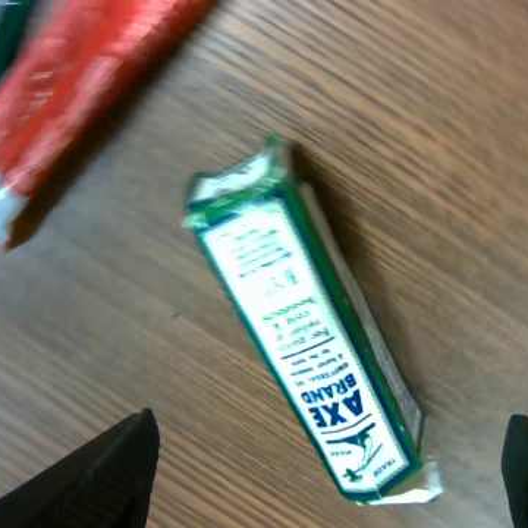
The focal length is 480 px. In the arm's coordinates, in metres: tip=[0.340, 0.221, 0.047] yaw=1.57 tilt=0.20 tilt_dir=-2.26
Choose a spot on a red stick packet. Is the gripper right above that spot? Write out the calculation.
Red stick packet: at (104, 37)
Spot straight below the gripper: (347, 366)
Gap right in the image ~ -0.072 m
Gap up in the image ~ 0.082 m
Image right, in the arm's axes = (cos(yaw), sin(yaw)) = (cos(1.57), sin(1.57)) = (0.001, 1.000)
Image up, in the arm's axes = (-sin(yaw), cos(yaw)) = (-1.000, 0.001)
Move = gap right * image right + gap up * image up = -0.072 * (0.001, 1.000) + 0.082 * (-1.000, 0.001) = (-0.082, -0.072) m
Goal = tip + move = (0.340, 0.221) + (-0.082, -0.072) = (0.258, 0.149) m
Distance to move = sqrt((-0.082)**2 + (-0.072)**2) = 0.109 m
Lined up (within 0.02 m)? 0.109 >= 0.02, so no
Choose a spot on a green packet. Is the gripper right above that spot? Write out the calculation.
Green packet: at (254, 219)
Spot straight below the gripper: (347, 366)
Gap right in the image ~ -0.023 m
Gap up in the image ~ 0.038 m
Image right, in the arm's axes = (cos(yaw), sin(yaw)) = (cos(1.57), sin(1.57)) = (0.001, 1.000)
Image up, in the arm's axes = (-sin(yaw), cos(yaw)) = (-1.000, 0.001)
Move = gap right * image right + gap up * image up = -0.023 * (0.001, 1.000) + 0.038 * (-1.000, 0.001) = (-0.038, -0.023) m
Goal = tip + move = (0.340, 0.221) + (-0.038, -0.023) = (0.302, 0.198) m
Distance to move = sqrt((-0.038)**2 + (-0.023)**2) = 0.044 m
Lined up (within 0.02 m)? 0.044 >= 0.02, so no
